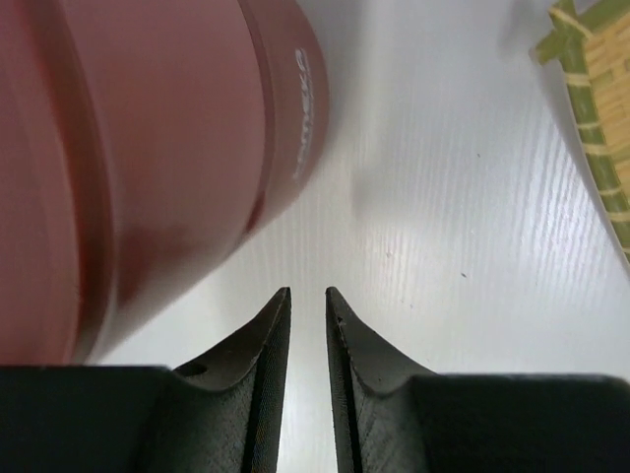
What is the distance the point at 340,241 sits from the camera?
0.23m

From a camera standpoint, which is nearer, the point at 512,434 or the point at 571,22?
the point at 512,434

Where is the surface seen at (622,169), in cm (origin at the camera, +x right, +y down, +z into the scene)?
(13.5, -3.1, 16.8)

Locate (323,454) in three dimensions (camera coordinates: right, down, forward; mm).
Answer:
(7, 165, 294)

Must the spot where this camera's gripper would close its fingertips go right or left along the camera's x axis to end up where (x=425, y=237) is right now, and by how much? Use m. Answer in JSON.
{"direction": "right", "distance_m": 0.065}

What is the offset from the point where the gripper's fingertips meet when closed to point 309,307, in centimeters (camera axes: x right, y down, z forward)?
(0.0, 2.4, 10.1)

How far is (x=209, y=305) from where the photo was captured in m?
0.28

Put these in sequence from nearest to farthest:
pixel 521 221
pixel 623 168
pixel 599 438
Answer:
1. pixel 599 438
2. pixel 623 168
3. pixel 521 221

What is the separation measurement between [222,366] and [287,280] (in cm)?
17.2

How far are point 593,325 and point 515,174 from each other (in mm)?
92

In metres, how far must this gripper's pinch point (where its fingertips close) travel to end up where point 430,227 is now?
0.09

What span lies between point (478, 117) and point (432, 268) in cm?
8.3

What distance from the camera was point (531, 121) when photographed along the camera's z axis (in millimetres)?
178

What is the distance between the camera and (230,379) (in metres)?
0.07

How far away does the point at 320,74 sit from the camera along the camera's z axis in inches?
7.13

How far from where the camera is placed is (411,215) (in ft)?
0.69

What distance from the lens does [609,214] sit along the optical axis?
17.5 centimetres

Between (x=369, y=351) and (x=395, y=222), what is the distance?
0.14 m

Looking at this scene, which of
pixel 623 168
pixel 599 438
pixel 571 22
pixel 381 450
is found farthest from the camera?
pixel 623 168

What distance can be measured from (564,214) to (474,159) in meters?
0.05

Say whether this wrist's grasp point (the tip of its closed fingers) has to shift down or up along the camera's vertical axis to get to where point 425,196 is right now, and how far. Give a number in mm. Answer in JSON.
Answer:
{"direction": "up", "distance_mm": 43}

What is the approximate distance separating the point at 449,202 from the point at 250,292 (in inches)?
5.46

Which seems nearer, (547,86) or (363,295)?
(547,86)

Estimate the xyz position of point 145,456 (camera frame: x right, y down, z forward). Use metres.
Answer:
(-0.014, 0.018, 0.031)

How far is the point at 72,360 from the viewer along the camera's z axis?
3.03 inches

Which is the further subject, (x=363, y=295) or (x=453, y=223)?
(x=363, y=295)

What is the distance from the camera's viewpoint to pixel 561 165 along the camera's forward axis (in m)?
0.18
